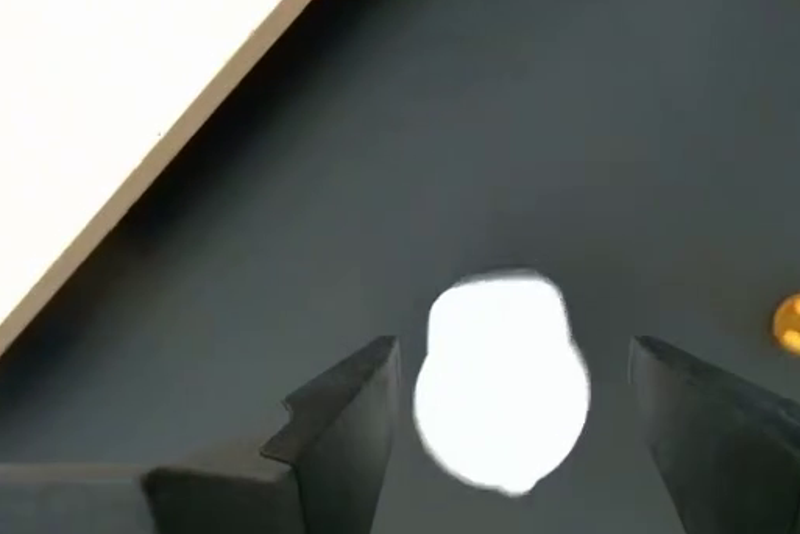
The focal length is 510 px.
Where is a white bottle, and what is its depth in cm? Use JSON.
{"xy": [498, 375], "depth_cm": 12.1}
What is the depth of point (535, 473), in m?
0.118
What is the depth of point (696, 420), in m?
0.078
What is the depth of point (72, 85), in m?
0.157
